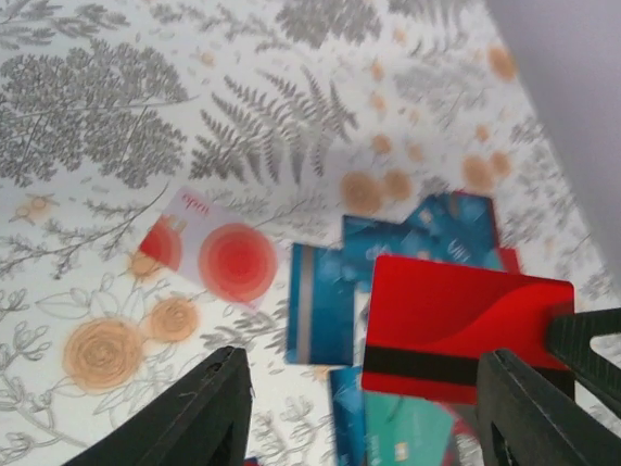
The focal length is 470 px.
Prompt: lateral delta fingertips to the red credit card at x=455, y=313
A rough figure will do. Reply in plain English.
Response: Relative to the jaws, the side-to-side position of the red credit card at x=455, y=313 is 37 millimeters right.

Prompt: depth from camera for the red credit card at x=455, y=313
A rough figure will do. Reply in plain English.
Response: In camera coordinates, the red credit card at x=455, y=313 has a depth of 192 millimeters.

